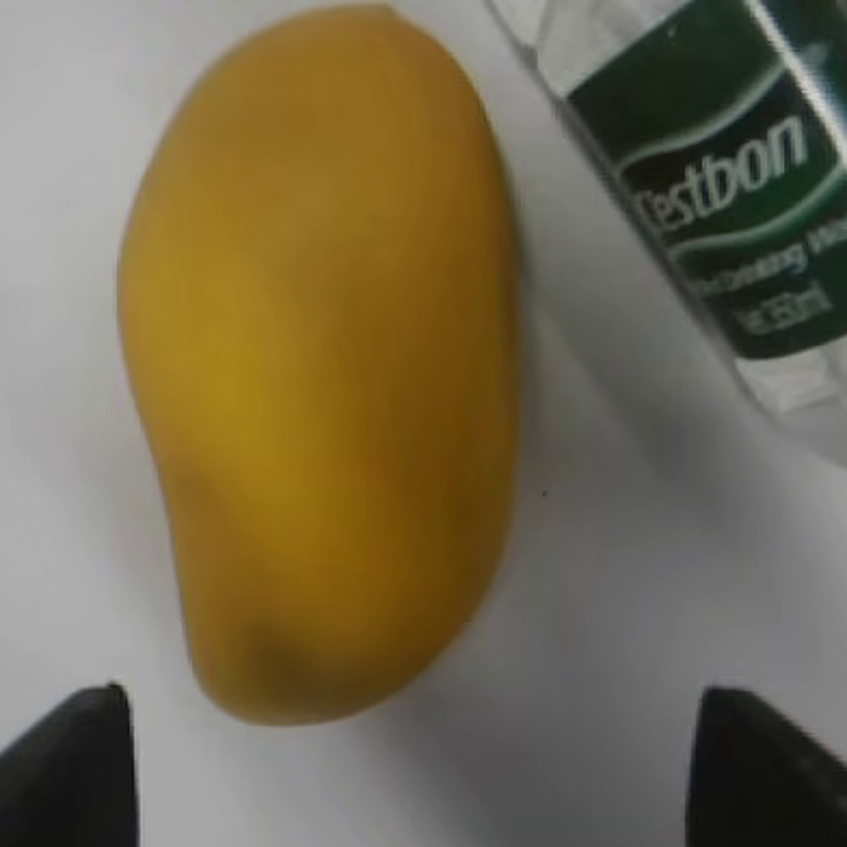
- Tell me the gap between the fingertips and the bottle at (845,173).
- The Euclidean distance from the gripper fingertips to the bottle at (845,173) is 10.3 centimetres.
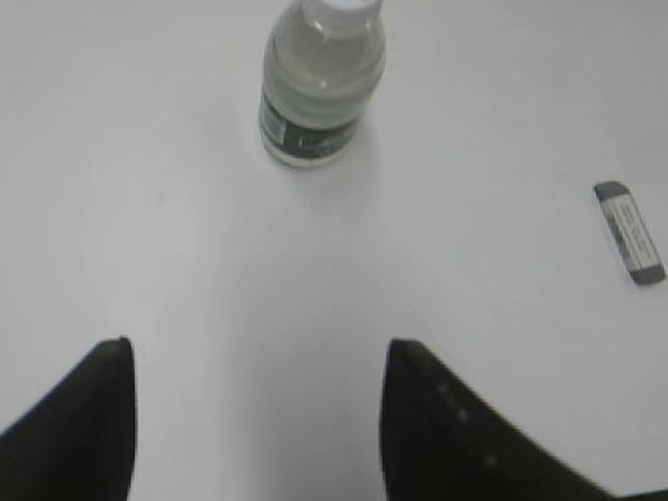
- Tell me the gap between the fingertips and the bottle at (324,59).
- The Euclidean distance from the gripper fingertips to the bottle at (324,59) is 21.6 centimetres.
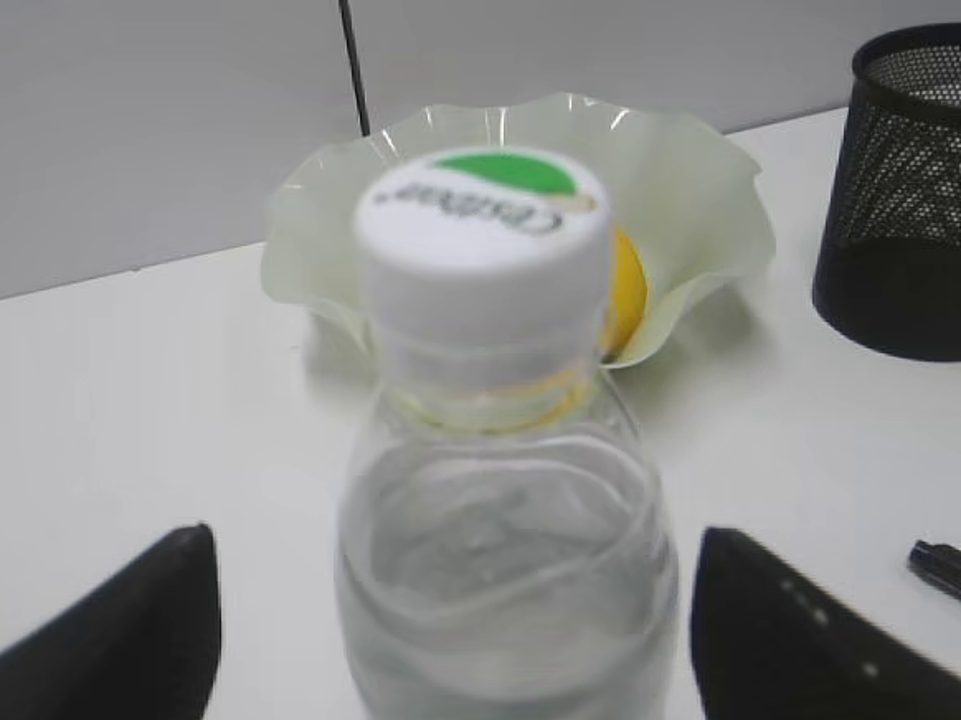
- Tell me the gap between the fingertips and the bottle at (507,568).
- The Euclidean distance from the gripper fingertips to the bottle at (507,568) is 1.3 centimetres.
